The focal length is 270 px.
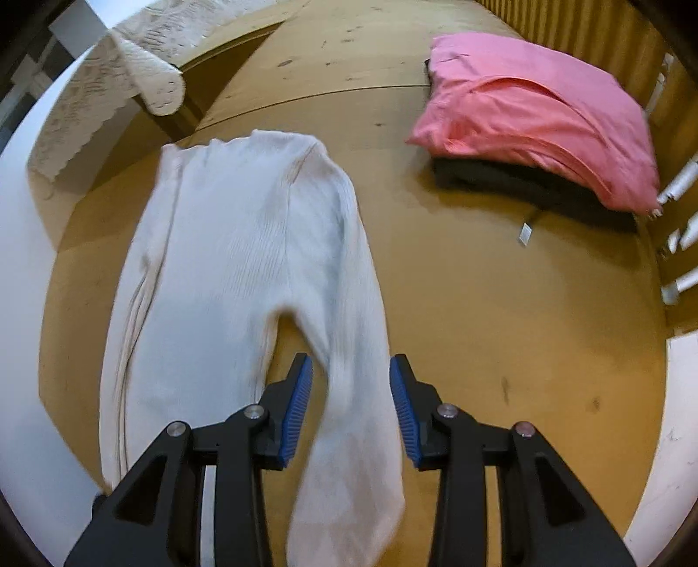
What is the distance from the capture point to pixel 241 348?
0.784 ft

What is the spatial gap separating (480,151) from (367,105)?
200mm

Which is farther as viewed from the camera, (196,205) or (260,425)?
(196,205)

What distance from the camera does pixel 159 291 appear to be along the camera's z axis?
270 mm

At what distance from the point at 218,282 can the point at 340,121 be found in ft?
0.87

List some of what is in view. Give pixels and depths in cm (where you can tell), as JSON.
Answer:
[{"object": "white lace cloth", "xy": [113, 83]}, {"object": "folded pink garment", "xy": [532, 118], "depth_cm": 17.9}]

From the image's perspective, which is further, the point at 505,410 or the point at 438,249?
the point at 438,249

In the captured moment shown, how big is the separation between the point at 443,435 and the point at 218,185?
0.36 meters

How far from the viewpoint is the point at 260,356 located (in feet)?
0.76

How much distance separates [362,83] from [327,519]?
0.57 meters

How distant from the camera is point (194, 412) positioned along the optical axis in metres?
0.23

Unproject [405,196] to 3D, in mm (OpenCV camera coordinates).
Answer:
(60, -100, 262)

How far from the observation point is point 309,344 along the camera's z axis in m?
0.24

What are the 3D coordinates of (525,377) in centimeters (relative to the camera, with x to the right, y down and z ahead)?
(15.6, 7.5, 18.9)

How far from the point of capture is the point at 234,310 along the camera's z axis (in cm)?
25.0

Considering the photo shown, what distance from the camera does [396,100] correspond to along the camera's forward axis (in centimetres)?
30.9

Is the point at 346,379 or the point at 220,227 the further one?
the point at 220,227

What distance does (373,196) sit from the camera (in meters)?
0.27
